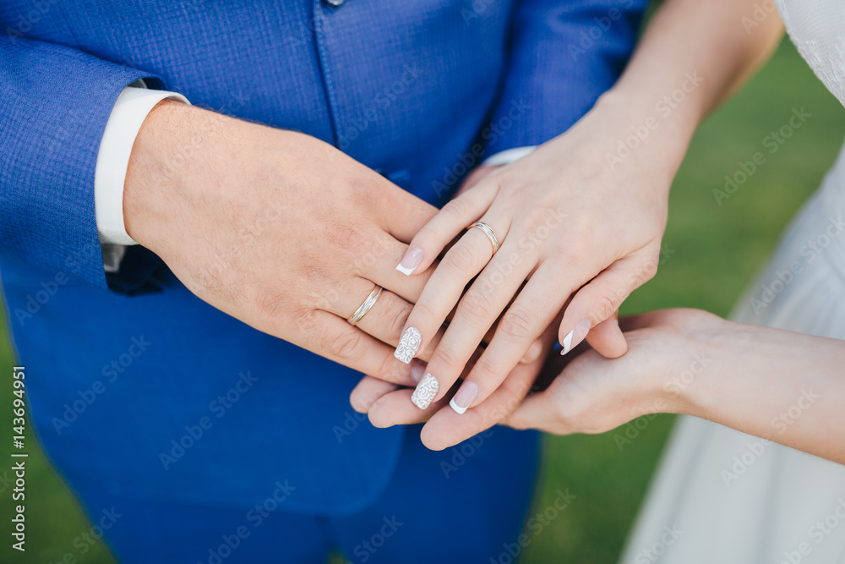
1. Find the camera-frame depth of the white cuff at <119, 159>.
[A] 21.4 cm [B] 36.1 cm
[B] 36.1 cm
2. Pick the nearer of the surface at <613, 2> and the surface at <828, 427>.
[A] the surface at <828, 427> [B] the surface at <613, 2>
[A] the surface at <828, 427>
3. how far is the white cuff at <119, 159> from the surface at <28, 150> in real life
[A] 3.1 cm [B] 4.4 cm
[B] 4.4 cm
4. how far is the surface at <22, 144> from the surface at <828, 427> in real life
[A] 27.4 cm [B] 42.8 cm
[B] 42.8 cm
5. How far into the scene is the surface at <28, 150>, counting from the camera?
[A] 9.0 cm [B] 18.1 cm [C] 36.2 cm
[C] 36.2 cm
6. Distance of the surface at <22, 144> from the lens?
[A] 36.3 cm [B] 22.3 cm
[A] 36.3 cm
